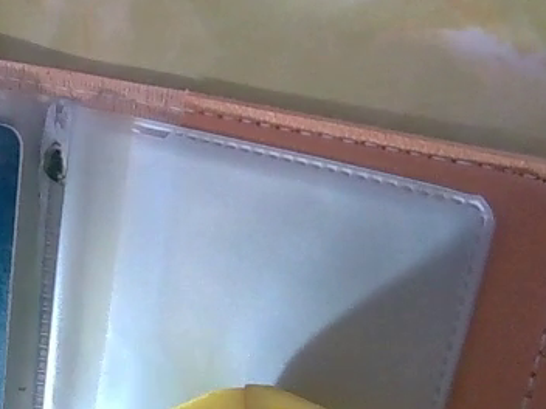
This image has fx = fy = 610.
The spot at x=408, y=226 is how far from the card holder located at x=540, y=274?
Somewhere around 17 mm.

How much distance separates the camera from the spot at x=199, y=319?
The spot at x=199, y=319 sits about 96 mm away.

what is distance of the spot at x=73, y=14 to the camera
I'd estimate 98 mm.

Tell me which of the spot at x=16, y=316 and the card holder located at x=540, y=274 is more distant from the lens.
Probably the spot at x=16, y=316.

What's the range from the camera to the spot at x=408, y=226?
84 mm or so.

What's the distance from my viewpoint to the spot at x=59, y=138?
98 mm or so.

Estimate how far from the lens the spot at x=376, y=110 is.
Depth: 85 mm.

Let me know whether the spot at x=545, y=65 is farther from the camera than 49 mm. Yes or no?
Yes.

